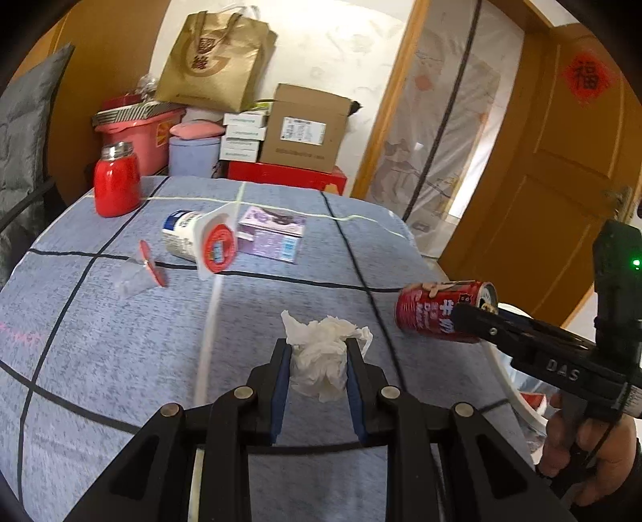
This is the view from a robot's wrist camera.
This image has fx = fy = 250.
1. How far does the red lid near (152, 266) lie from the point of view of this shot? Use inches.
About 6.9 in.
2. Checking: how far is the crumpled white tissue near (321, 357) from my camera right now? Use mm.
Roughly 107 mm from the viewpoint.
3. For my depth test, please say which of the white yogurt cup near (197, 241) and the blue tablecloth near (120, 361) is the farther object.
The white yogurt cup is farther.
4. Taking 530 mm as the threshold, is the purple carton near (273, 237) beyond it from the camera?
No.
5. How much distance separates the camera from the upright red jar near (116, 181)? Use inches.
Looks like 9.2 in.
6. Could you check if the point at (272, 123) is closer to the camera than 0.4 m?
No.
